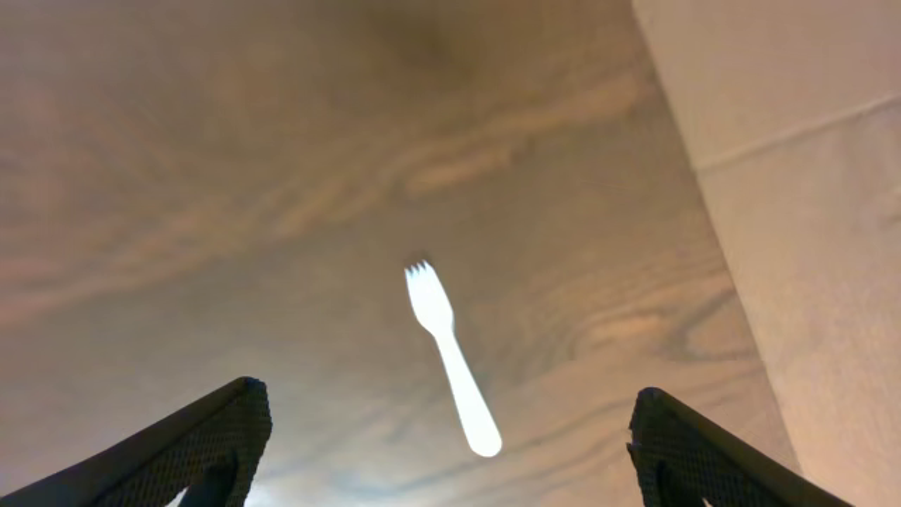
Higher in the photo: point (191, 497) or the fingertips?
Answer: In the photo, the fingertips appear higher than point (191, 497).
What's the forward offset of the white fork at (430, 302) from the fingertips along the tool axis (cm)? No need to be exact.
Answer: 24 centimetres.
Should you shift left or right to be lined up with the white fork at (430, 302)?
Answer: Left, no doubt.
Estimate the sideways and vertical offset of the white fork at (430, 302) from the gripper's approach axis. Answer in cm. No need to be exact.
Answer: You'd move 1 centimetre to the left and 12 centimetres down.
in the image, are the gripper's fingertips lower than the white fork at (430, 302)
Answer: Yes.
